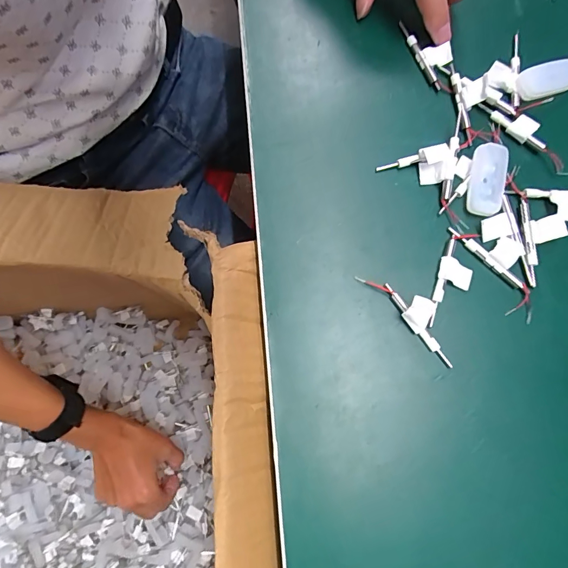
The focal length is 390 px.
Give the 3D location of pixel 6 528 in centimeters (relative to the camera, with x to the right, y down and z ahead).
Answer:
(-36.1, 31.8, 50.7)

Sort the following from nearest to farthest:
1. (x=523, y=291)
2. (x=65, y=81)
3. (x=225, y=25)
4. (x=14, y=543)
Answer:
(x=523, y=291), (x=65, y=81), (x=14, y=543), (x=225, y=25)

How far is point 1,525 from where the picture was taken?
0.503 metres

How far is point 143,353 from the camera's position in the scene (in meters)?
0.633

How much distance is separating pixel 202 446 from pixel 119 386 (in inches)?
6.31

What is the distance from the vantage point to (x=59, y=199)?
0.384 m

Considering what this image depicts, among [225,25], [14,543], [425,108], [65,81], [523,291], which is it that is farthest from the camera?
[225,25]

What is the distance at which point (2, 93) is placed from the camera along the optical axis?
34.6 centimetres

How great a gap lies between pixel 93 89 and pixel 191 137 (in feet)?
0.396

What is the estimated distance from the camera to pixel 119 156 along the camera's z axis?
1.525ft

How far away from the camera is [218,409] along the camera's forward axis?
0.689 feet

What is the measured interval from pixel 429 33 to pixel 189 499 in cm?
61.5

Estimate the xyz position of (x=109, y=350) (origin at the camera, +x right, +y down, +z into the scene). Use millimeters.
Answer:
(-275, 105, 614)

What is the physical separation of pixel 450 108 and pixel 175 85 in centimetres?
37.2

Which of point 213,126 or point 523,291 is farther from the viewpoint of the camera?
point 213,126

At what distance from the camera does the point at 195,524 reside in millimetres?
555

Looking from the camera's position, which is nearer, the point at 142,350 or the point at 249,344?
the point at 249,344

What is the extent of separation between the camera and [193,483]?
570mm

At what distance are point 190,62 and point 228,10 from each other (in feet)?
2.969

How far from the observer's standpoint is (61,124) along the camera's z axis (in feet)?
1.304

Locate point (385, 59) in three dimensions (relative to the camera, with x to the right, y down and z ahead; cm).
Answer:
(7.0, -15.4, 26.8)

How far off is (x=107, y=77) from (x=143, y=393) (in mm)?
437

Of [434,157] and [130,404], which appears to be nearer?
[434,157]
